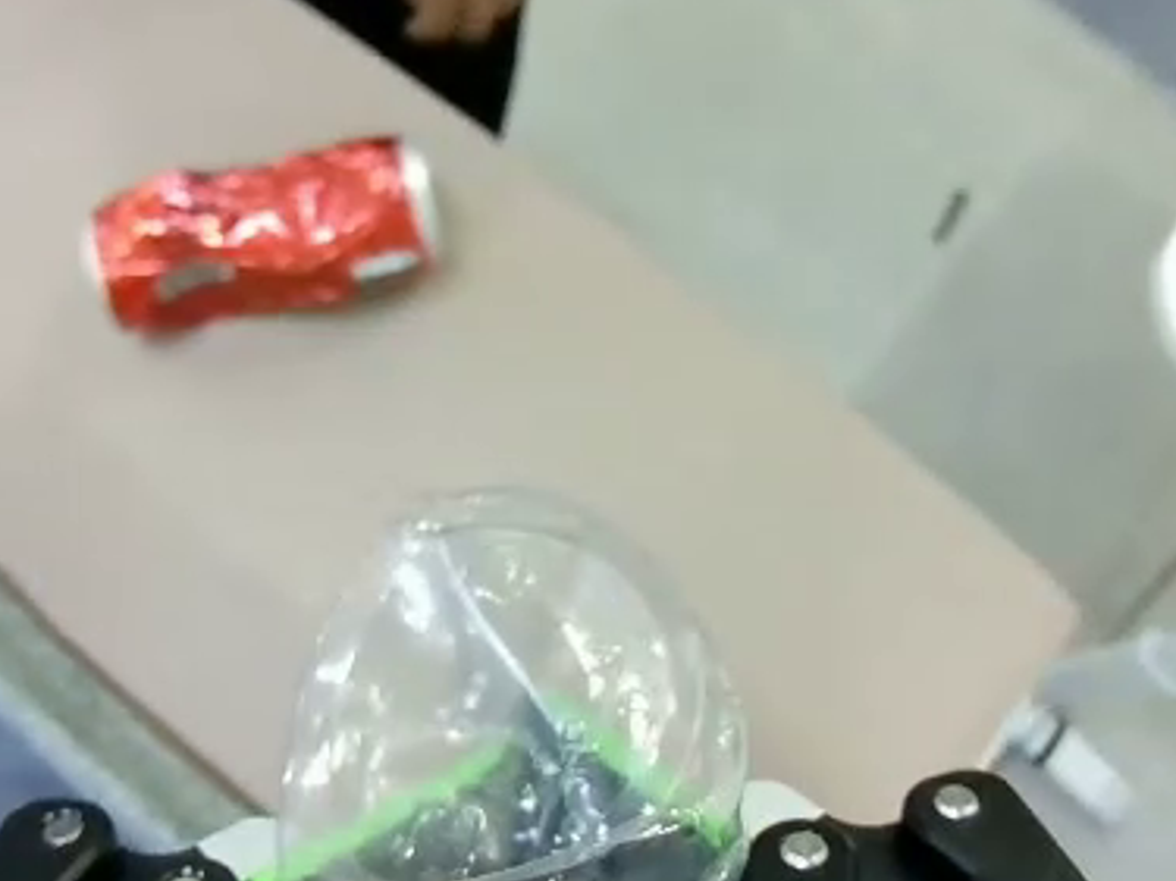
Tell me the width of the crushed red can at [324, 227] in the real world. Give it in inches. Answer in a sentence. The width of the crushed red can at [324, 227] is 2.2 in.
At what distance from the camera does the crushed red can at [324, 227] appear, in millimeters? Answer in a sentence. Measured from the camera, the crushed red can at [324, 227] is 405 mm away.
